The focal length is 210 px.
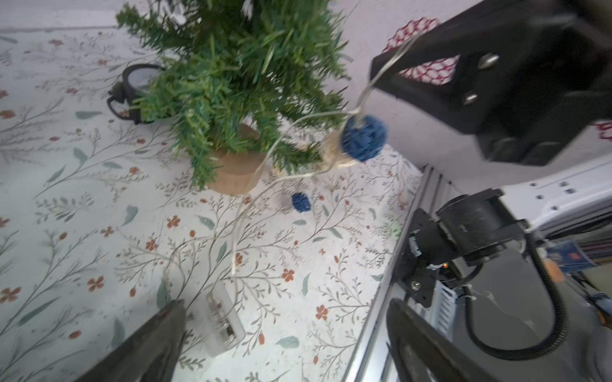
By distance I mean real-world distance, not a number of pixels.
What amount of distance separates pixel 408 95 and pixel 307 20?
87 millimetres

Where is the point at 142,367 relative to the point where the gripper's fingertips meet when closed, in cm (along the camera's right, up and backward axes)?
(-4.2, 0.3, 3.5)

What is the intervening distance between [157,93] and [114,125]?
202 mm

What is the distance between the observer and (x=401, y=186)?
0.51 m

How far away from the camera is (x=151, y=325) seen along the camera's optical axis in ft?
0.22

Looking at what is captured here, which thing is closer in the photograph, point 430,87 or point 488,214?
point 430,87

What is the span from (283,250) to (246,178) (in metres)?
0.11

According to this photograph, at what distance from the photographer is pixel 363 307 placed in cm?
31.0

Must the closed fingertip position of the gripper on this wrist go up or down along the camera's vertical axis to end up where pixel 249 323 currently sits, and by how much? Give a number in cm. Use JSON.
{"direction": "down", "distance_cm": 9.6}

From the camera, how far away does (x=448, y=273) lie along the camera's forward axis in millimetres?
371

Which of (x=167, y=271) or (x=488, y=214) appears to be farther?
(x=488, y=214)

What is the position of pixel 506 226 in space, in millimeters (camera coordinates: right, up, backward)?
(285, -46, -283)

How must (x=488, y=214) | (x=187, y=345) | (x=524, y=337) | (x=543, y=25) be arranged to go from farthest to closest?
(x=524, y=337) > (x=488, y=214) > (x=543, y=25) > (x=187, y=345)

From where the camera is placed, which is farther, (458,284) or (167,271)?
(458,284)

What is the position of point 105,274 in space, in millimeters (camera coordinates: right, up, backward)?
(-194, -85, -225)

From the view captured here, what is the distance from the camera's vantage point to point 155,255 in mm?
250

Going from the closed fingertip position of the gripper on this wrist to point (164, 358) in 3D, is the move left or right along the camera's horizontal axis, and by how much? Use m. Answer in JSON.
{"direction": "left", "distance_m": 0.042}

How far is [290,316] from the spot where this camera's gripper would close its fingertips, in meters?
0.20

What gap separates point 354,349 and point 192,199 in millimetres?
287

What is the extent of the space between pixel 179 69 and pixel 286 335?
28.4 cm

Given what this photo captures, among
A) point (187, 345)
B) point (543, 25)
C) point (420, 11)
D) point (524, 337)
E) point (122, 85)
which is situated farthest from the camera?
point (420, 11)

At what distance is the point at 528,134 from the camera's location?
0.373 ft

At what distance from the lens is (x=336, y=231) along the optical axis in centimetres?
36.6

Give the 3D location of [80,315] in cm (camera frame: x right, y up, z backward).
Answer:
(-19.9, -11.3, -20.2)

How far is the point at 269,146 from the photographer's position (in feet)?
0.80

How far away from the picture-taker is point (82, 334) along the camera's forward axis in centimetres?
19.6

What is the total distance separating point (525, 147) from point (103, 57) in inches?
22.54
